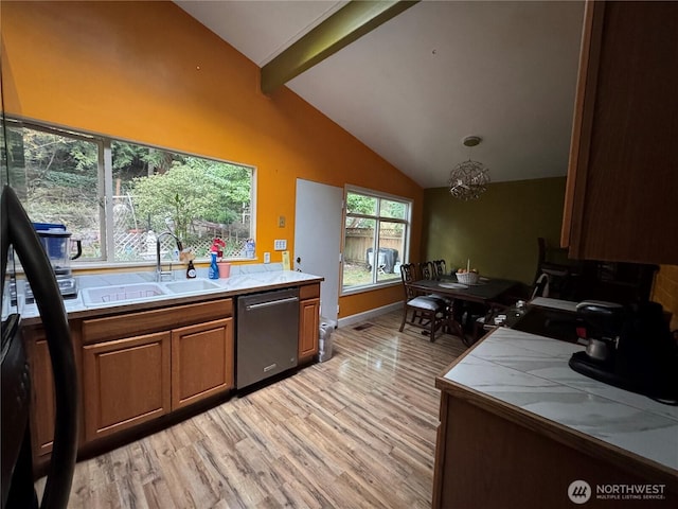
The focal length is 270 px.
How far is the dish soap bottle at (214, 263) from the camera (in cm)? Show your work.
Endpoints: (214, 251), (213, 279)
Physical size ≈ 23.7 cm
Size in pixels = √((214 - 213)² + (279 - 251)²) = 28 px
Depth = focal length × physical size / size in pixels = 270 × 23.7 / 28 = 228.5 cm
